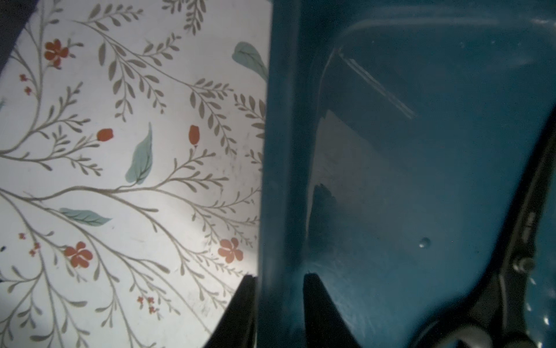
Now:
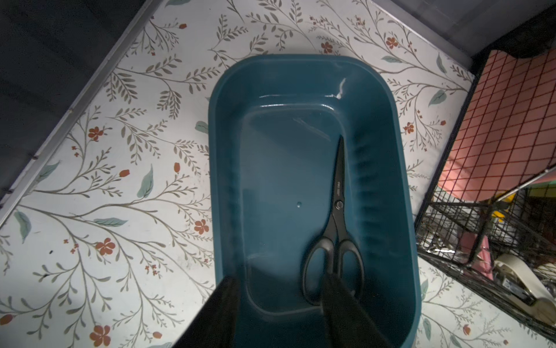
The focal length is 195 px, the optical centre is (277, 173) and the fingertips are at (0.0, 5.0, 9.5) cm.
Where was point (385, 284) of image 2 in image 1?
out of view
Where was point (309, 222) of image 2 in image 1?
[437, 281]
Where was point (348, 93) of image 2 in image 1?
out of view
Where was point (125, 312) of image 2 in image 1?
out of view
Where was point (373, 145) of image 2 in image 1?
out of view
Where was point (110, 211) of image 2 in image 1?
[84, 199]
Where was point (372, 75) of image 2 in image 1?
out of view
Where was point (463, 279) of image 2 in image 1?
out of view
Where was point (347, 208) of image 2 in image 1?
[536, 270]
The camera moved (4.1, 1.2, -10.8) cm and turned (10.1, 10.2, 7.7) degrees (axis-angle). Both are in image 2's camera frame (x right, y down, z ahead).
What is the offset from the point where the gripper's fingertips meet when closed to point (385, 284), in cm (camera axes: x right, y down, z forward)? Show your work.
Same point in image 1: out of view, so can't triangulate
Depth: about 19.6 cm
Right of the camera: about 10.9 cm
Down from the camera: about 10.4 cm
Offset = (right, down, depth) - fingertips = (10.9, 10.4, 19.6) - (0.0, 5.0, 9.5) = (10.9, 5.4, 10.1) cm
Is that point where the fingertips would close? no
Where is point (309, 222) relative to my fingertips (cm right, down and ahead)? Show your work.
Same point in image 1: (437, 281)
Lens distortion: small
With the camera's turn undone = (437, 281) rotated by (-10.1, -10.2, -7.7) degrees = (413, 292)
Shift in x = 413 - 309 = 104 px
Pixels from centre = 413 - 277 = 136 px
Depth = (focal length * move right - pixels from centre * move ahead) / shift = (195 * 4.1 - 136 * (-10.8)) / 104 = (799.5 - (-1468.8)) / 104 = 2268.3 / 104 = 21.8 cm
Right of the camera: about 3.6 cm
Down from the camera: about 5.2 cm
Offset = (right, down, depth) - fingertips = (3.6, 5.2, 21.8) - (0.0, 5.0, 9.5) = (3.6, 0.2, 12.3) cm
Is that point where the fingertips would close? no
